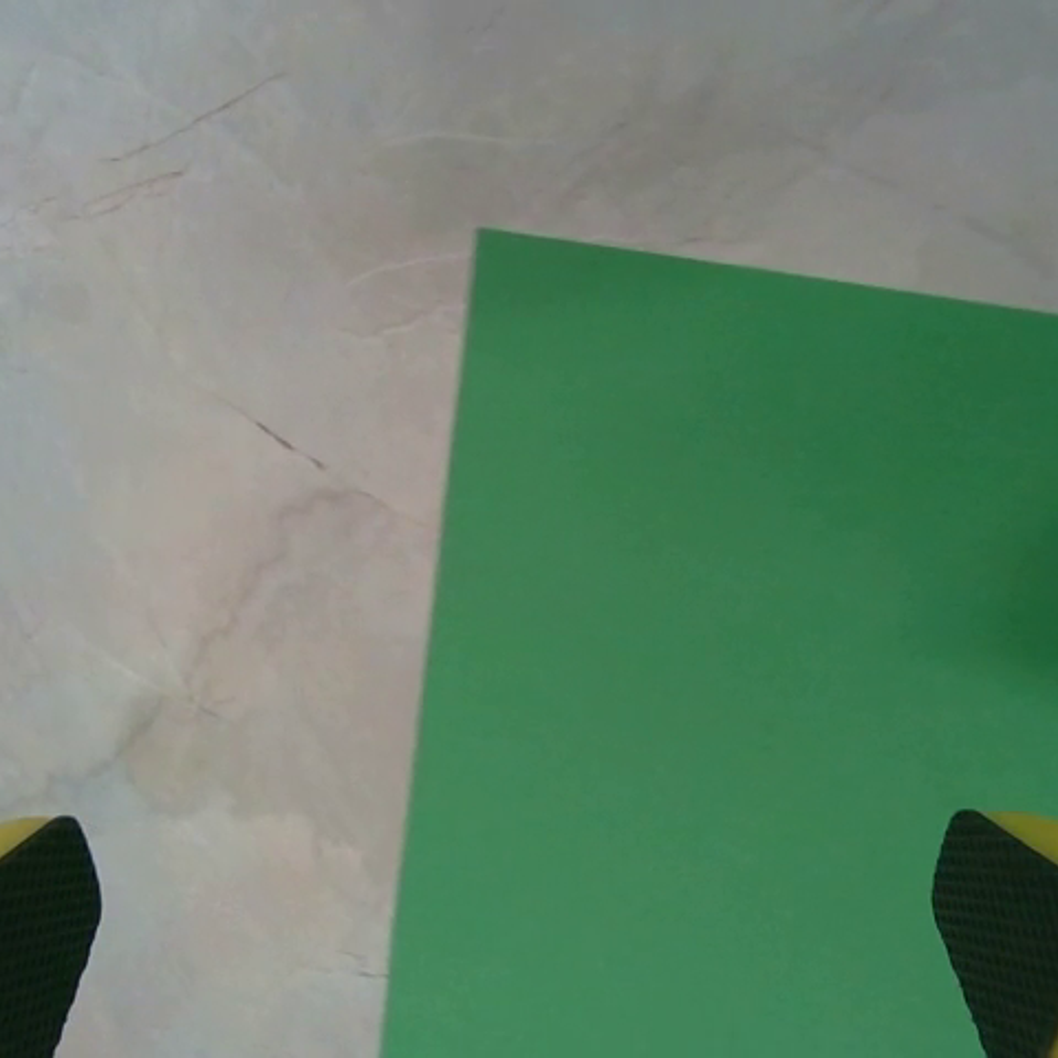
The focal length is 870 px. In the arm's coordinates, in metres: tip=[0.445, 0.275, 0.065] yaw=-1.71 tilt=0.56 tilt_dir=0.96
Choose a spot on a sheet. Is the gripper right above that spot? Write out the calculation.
Sheet: at (799, 662)
Spot straight below the gripper: (668, 694)
Error right in the picture ≈ 0.019 m
Error up in the picture ≈ 0.009 m
Picture right, in the arm's axes = (cos(yaw), sin(yaw)) = (cos(-1.71), sin(-1.71)) = (-0.139, -0.990)
Picture up, in the arm's axes = (-sin(yaw), cos(yaw)) = (0.990, -0.139)
Move = error right × picture right + error up × picture up = 0.019 × (-0.139, -0.990) + 0.009 × (0.990, -0.139) = (0.006, -0.020) m
Goal = tip + move = (0.445, 0.275) + (0.006, -0.020) = (0.451, 0.255) m
Distance to move = √(0.006² + (-0.020)²) = 0.021 m
Lined up (within 0.02 m)? 0.021 ≥ 0.02, so no
